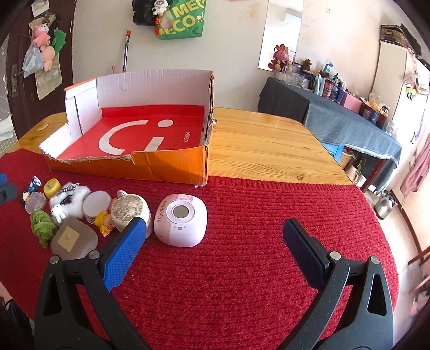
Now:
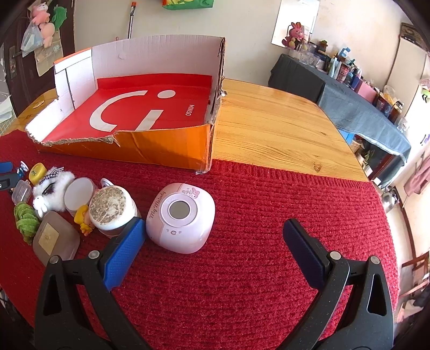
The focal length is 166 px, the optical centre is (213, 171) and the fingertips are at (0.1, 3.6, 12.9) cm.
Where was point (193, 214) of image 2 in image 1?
[192, 214]
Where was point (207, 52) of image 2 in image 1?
[199, 86]
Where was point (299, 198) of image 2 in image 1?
[283, 202]
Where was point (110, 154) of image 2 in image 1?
[121, 173]
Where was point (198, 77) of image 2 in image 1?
[192, 107]
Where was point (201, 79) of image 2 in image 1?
[195, 109]
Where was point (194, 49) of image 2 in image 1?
[188, 82]
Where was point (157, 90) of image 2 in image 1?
[157, 119]
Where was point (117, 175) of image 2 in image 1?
[129, 189]
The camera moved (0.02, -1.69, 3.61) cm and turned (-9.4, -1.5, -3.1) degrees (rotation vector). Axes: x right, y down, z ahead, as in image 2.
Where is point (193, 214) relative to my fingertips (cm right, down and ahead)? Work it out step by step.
Match in image 1: (192, 214)
Lens distortion: small
With the camera's turn undone = (192, 214) rotated by (9.4, 1.5, 3.1) degrees = (195, 185)
Shift in y = 185 − 214 = -29 px
Pixels from centre = 185 − 171 = 14 px
Depth = (focal length × move down − pixels from centre × move ahead) ÷ shift = (166 × (-1.69) − 14 × 3.61) ÷ (-29) = (-280.54 − 50.54) ÷ (-29) = -331.08 ÷ (-29) = 11.4 cm
Right of the camera = (x − centre x) × depth ÷ focal length = (193 − 213) × 11.4 ÷ 166 = -1.4 cm
Down from the camera = (y − centre y) × depth ÷ focal length = (214 − 171) × 11.4 ÷ 166 = 3.0 cm
From the fingertips = (right, down, depth) − fingertips = (-1.4, 3.0, 11.4) − (0.1, 3.6, 12.9) = (-1.5, -0.6, -1.5) cm
Between the fingers? yes
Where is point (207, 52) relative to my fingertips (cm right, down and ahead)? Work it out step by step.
Match in image 1: (199, 86)
Lens distortion: too large to triangulate
Depth ≈ 23.3 cm
Right of the camera ≈ -1.1 cm
Down from the camera ≈ -20.4 cm
From the fingertips = (right, down, depth) − fingertips = (-1.1, -20.4, 23.3) − (0.1, 3.6, 12.9) = (-1.2, -24.0, 10.4) cm
Between the fingers? no
